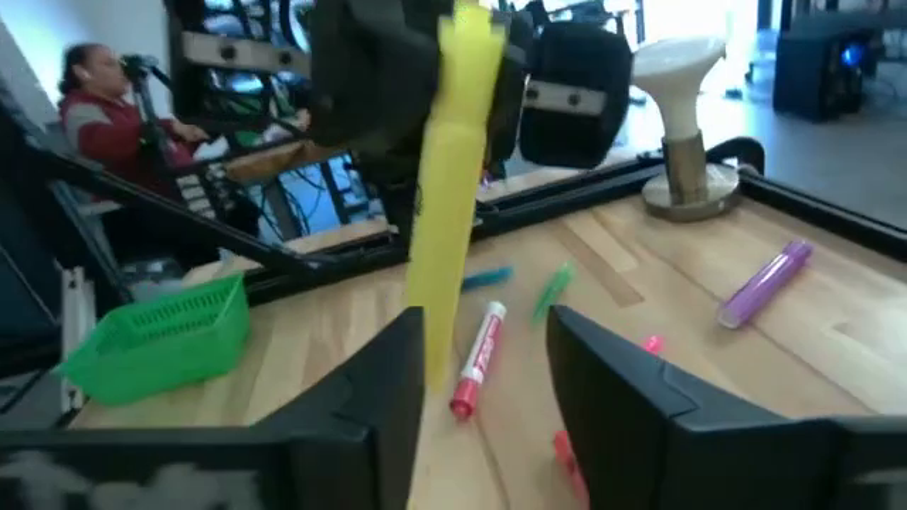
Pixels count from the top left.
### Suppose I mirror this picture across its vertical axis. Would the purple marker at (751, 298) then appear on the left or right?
left

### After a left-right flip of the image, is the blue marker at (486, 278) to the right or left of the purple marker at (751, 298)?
right

